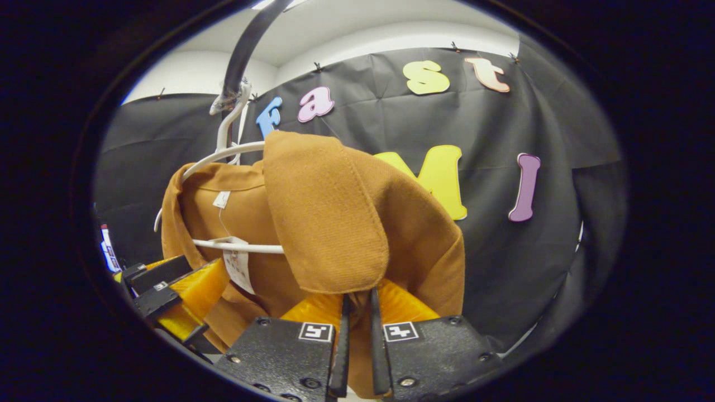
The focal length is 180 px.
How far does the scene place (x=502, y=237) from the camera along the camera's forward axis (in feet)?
1.64

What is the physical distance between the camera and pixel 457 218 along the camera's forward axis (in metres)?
0.54

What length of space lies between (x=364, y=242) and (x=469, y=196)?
0.58 metres

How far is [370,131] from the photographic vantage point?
64.0 cm

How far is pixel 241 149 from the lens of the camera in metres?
0.12

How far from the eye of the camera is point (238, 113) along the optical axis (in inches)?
4.79

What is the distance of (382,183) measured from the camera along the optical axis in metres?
0.11

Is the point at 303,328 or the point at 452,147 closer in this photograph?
the point at 303,328

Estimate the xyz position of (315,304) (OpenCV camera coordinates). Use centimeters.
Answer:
(-2.6, 6.8, 9.1)

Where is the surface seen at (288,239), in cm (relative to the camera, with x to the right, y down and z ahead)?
(-4.5, 2.5, 10.6)

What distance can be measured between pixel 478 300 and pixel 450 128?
0.80m

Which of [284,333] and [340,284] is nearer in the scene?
[284,333]

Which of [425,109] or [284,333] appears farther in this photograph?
[425,109]

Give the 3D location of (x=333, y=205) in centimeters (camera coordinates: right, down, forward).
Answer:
(-1.5, 0.0, 10.1)

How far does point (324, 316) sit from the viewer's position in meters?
0.08

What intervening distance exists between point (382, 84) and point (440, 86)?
0.26 meters

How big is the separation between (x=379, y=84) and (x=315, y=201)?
32.22 inches

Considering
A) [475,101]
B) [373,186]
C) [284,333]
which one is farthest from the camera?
[475,101]

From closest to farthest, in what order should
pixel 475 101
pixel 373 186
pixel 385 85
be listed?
pixel 373 186 → pixel 475 101 → pixel 385 85

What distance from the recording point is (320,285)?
0.10 m

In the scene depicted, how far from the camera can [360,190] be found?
10.3 cm

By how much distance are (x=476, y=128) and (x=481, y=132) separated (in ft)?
0.08

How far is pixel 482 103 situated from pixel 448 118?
0.20 m
